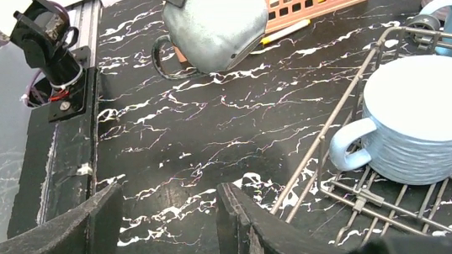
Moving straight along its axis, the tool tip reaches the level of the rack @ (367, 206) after 8.5 centimetres.
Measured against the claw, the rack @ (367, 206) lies right.
